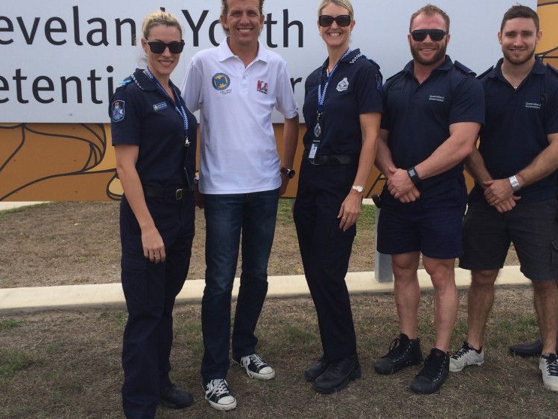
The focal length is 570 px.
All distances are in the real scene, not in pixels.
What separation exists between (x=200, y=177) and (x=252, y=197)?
0.29 metres

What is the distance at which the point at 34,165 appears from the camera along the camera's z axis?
13.4ft

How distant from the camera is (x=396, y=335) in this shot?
12.8 feet

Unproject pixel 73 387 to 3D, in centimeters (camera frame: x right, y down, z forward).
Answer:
(-115, 100, 329)

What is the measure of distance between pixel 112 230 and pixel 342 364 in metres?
4.61

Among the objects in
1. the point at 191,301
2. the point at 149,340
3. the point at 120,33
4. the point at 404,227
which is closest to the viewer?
the point at 149,340

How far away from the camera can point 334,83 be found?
2914 mm

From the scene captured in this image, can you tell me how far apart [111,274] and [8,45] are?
7.73 ft

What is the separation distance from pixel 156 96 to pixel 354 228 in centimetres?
124

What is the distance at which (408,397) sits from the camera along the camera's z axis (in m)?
3.06

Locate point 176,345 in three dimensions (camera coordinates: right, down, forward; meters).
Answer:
(-0.66, 0.88, 3.79)

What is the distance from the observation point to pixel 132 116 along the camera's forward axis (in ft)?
8.06

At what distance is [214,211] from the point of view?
2.96 meters

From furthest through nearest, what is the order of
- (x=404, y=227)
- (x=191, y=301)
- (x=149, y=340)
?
1. (x=191, y=301)
2. (x=404, y=227)
3. (x=149, y=340)

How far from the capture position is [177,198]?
2652 millimetres

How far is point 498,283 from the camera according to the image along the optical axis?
15.7 ft

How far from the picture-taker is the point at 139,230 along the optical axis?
101 inches

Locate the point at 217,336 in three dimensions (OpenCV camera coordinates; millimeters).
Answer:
(-325, 670, 3064)

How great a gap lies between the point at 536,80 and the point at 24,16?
323 centimetres

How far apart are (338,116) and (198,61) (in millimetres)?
768

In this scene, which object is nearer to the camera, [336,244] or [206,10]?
[336,244]

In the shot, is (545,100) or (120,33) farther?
(120,33)

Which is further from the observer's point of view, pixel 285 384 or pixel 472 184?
pixel 472 184
